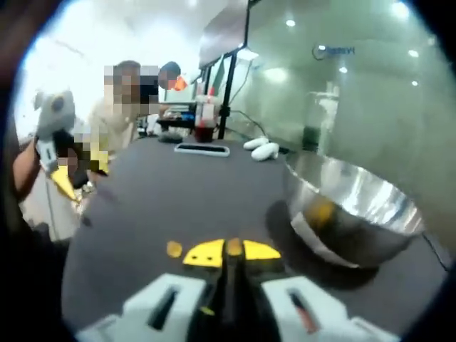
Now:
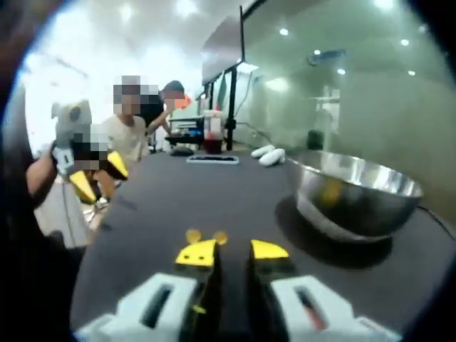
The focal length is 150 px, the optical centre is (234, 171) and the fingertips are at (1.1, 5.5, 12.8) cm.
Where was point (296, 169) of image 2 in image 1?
[293, 180]
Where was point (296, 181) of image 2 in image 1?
[291, 193]
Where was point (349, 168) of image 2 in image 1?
[349, 179]
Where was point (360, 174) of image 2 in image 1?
[359, 189]
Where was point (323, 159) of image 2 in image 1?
[324, 169]
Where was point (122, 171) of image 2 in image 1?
[103, 165]
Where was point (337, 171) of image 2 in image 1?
[336, 185]
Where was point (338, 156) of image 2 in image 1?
[340, 164]
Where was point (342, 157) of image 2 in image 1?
[344, 166]
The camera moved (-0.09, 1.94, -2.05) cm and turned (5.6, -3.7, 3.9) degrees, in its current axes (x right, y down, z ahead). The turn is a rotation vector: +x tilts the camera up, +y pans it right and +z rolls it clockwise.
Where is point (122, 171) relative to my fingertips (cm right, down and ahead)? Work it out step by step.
In image 1: (103, 165)
Lens distortion: too large to triangulate
Estimated depth ≈ 16.0 cm
Right of the camera ≈ -15.1 cm
Down from the camera ≈ -0.1 cm
Offset = (right, down, depth) - fingertips = (-15.1, -0.1, 16.0) - (1.1, 5.5, 12.8) = (-16.2, -5.6, 3.2) cm
Would closing now pinch that exact spot? no
